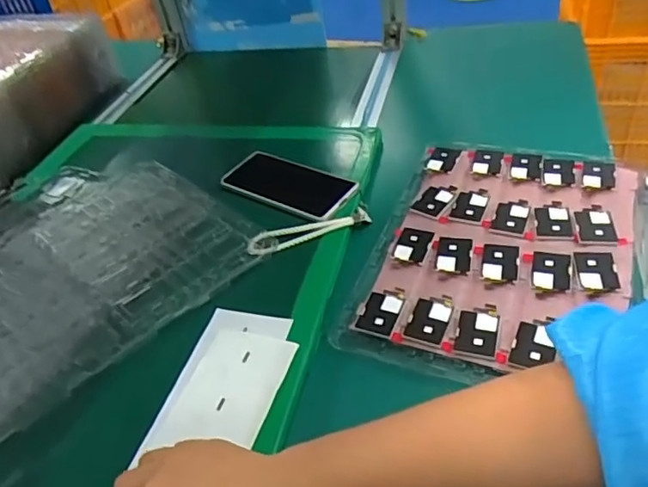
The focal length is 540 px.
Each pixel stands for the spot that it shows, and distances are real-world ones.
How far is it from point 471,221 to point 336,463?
33.9 cm

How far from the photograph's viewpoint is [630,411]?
26.5 centimetres

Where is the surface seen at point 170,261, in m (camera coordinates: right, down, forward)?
(-0.154, 0.018, 0.548)

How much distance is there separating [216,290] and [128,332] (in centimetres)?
8.7

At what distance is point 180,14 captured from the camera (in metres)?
0.996

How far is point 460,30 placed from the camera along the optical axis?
3.028ft

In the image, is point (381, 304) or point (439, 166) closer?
point (381, 304)

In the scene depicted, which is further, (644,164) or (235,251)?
(644,164)

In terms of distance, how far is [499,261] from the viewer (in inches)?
20.88

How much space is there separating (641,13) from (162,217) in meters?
1.202

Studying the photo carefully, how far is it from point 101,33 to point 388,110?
517 millimetres

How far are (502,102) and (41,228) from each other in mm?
832

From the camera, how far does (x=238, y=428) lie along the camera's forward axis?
0.433 metres

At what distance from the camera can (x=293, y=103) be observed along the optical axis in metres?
1.073

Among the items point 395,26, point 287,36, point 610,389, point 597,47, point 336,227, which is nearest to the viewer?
point 610,389

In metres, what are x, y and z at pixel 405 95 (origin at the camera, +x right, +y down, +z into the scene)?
(0.152, -0.276, 1.017)

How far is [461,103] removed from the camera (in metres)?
1.044

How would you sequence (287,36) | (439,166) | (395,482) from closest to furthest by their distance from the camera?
1. (395,482)
2. (439,166)
3. (287,36)

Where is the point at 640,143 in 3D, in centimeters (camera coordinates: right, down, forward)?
(81.2, -25.7, 139.4)

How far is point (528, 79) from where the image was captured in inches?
39.41

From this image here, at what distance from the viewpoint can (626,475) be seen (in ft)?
0.882

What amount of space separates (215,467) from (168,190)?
39.2 centimetres

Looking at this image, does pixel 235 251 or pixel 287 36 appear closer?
pixel 235 251
